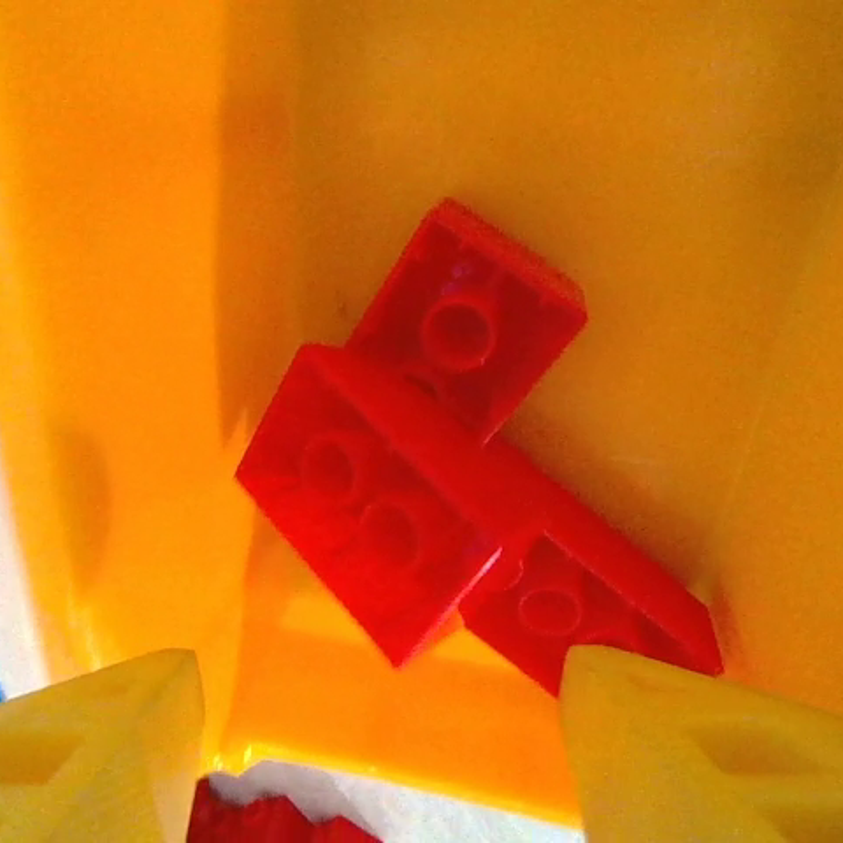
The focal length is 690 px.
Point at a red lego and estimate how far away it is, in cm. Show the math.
Location: (473, 315)
Edges: (394, 269), (543, 371)
Span in the image = √((543 − 394)² + (371 − 269)²) = 181 px
True span ≈ 3.0 cm
Depth = focal length × true span ÷ span in the image = 690 × 3.0 ÷ 181 = 11.4 cm
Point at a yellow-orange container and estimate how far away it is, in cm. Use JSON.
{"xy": [699, 123], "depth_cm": 11.7}
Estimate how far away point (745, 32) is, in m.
0.11
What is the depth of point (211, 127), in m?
0.11
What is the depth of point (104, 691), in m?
0.08
